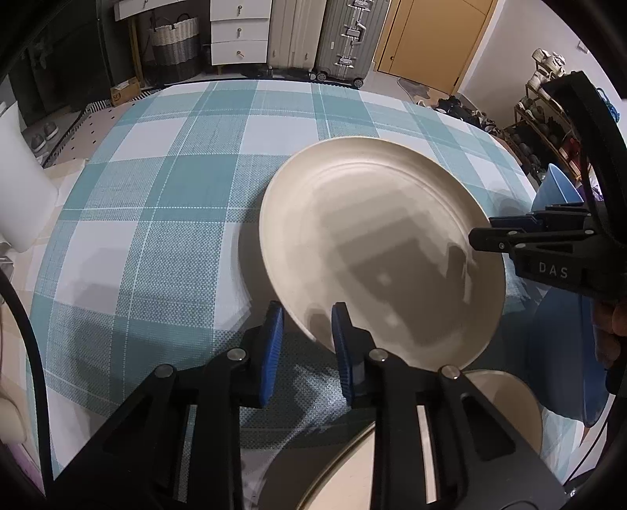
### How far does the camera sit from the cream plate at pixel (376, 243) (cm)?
It's 18.9 cm away.

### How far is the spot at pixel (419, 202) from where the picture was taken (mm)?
The spot at pixel (419, 202) sits about 217 mm away.

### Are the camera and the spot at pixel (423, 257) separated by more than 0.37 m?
no

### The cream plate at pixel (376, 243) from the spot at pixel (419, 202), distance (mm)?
About 74 mm.

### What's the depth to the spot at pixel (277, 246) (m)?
Around 0.162 m.

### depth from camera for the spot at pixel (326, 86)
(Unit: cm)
It's about 34.9 cm away.

